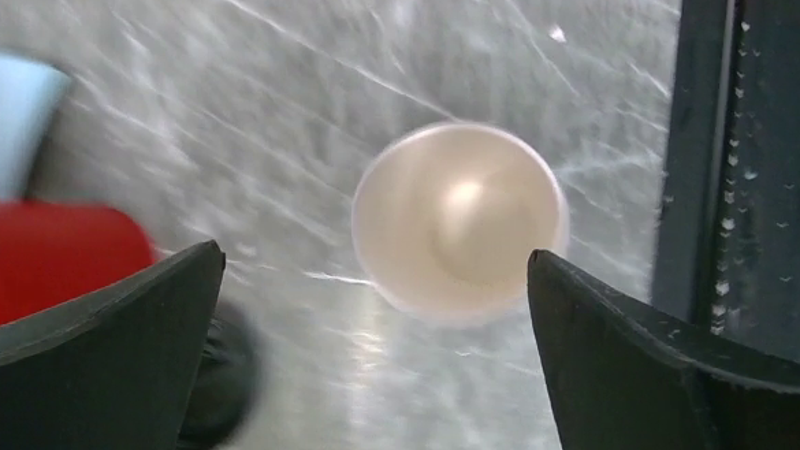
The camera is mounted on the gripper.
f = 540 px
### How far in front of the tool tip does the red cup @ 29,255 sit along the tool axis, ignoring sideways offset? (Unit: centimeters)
6.0

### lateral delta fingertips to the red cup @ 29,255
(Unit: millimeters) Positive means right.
-175

